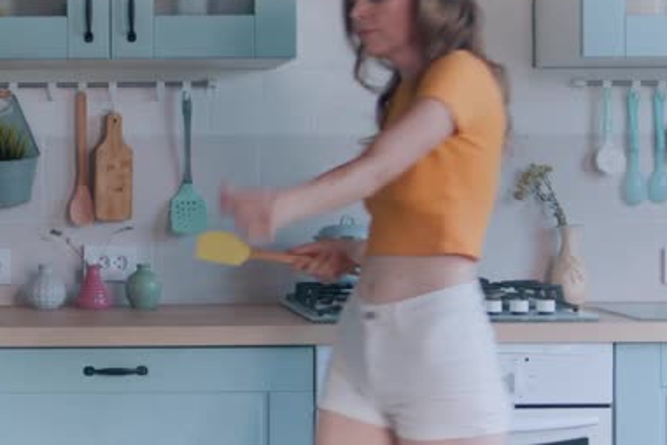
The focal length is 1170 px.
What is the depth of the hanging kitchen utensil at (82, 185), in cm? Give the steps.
Opposite edges: (81, 88), (80, 226)
Physical span ≈ 35.3 cm
Span in the image = √((81 − 80)² + (226 − 88)²) = 138 px
Distance from the camera = focal length × physical span ÷ span in the image = 1170 × 35.3 ÷ 138 = 299.3 cm
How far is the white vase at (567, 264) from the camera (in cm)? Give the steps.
Opposite edges: (563, 225), (573, 304)
Physical span ≈ 20.3 cm
Span in the image = √((573 − 563)² + (304 − 225)²) = 80 px
Distance from the camera = focal length × physical span ÷ span in the image = 1170 × 20.3 ÷ 80 = 296.9 cm
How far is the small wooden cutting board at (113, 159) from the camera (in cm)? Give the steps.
Opposite edges: (113, 110), (112, 222)
Physical span ≈ 28.4 cm
Span in the image = √((113 − 112)² + (222 − 110)²) = 112 px
Distance from the camera = focal length × physical span ÷ span in the image = 1170 × 28.4 ÷ 112 = 296.7 cm
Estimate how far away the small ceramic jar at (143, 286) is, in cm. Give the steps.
Opposite edges: (143, 263), (143, 309)
Physical span ≈ 11.4 cm
Span in the image = 309 − 263 = 46 px
Distance from the camera = focal length × physical span ÷ span in the image = 1170 × 11.4 ÷ 46 = 290.0 cm
